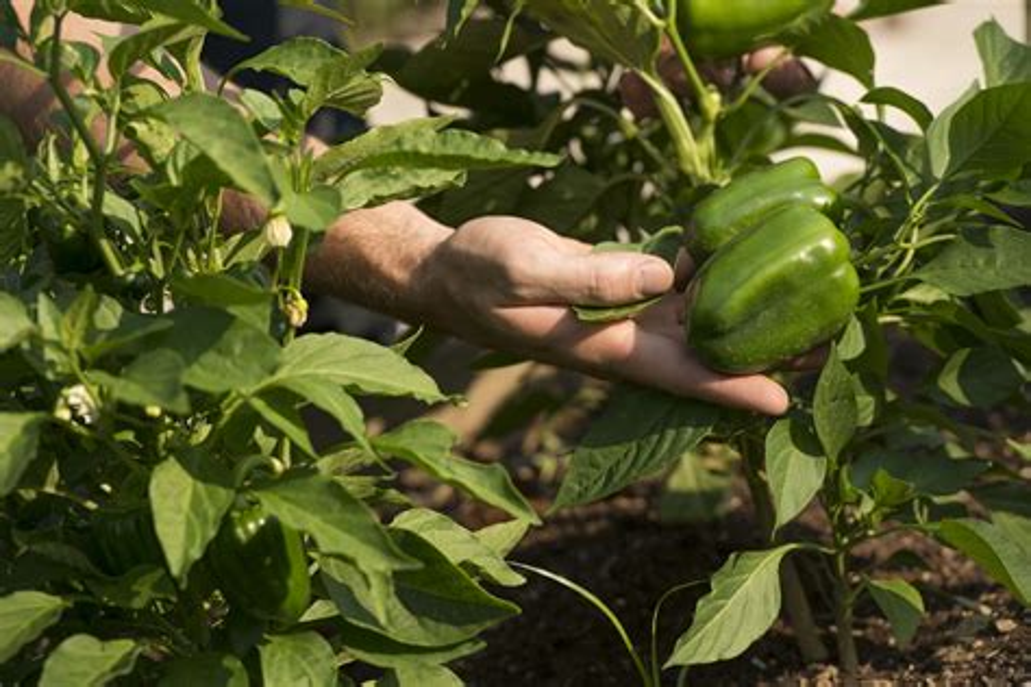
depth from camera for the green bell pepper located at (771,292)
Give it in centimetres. 126.5 cm
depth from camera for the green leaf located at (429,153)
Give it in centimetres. 111.4 cm
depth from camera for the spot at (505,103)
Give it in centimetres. 162.7 cm
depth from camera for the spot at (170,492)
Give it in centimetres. 104.7 cm
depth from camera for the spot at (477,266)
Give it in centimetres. 130.6 cm
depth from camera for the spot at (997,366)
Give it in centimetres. 134.2 cm
